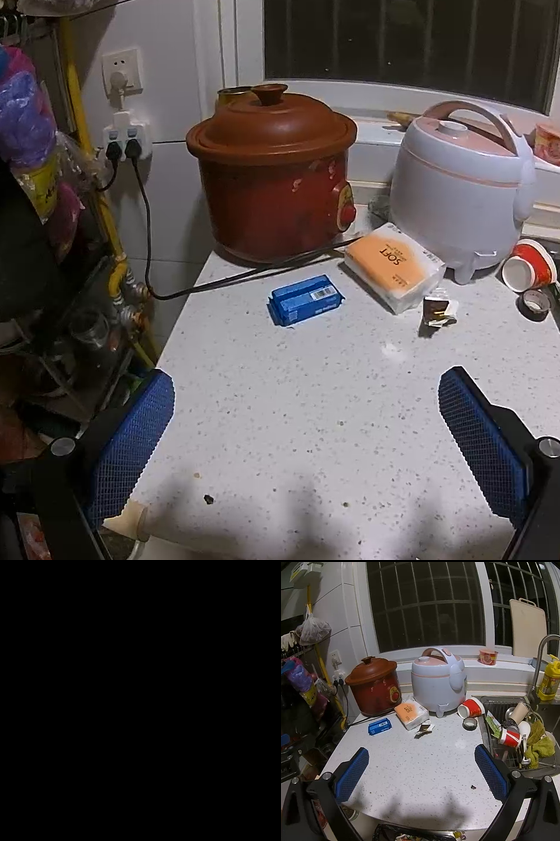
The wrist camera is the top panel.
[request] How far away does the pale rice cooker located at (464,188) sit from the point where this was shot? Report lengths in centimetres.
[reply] That's 39.7 cm.
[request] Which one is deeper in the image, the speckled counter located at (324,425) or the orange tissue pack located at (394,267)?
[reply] The orange tissue pack is more distant.
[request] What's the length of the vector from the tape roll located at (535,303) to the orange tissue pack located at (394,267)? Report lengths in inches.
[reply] I'd say 8.4 in.
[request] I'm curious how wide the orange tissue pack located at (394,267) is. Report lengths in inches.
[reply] Maybe 4.4 in.
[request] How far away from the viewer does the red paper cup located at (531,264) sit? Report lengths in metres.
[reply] That's 0.451 m.
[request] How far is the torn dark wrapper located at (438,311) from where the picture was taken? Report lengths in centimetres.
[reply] 44.3 cm or so.
